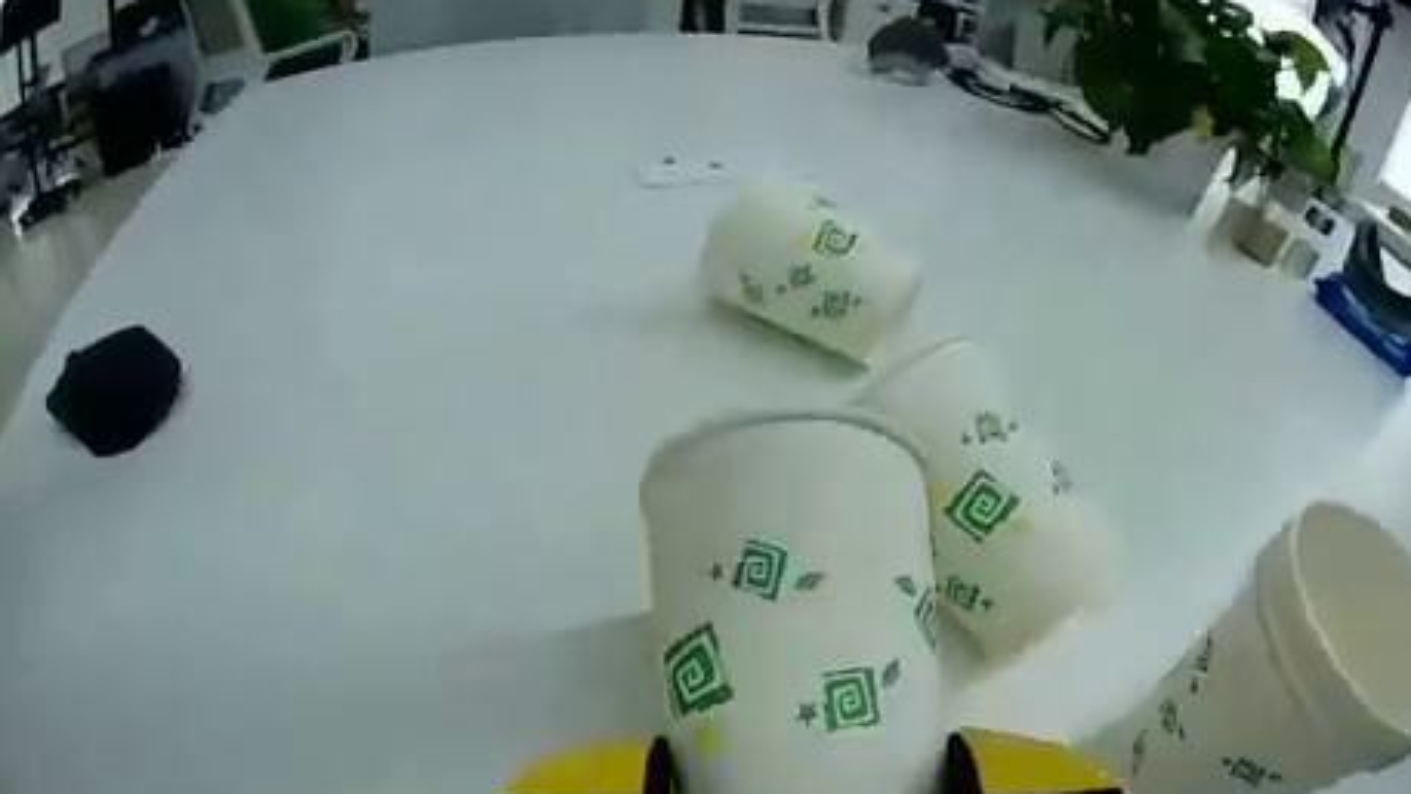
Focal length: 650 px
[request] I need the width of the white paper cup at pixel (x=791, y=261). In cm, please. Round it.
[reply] That'd be about 6 cm.
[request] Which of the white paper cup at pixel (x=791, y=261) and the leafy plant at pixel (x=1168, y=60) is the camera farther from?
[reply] The leafy plant is further.
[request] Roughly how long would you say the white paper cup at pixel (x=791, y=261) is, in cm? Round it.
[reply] Looks like 9 cm.
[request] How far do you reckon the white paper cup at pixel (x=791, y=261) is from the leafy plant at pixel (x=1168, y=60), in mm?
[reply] Estimated: 574 mm.
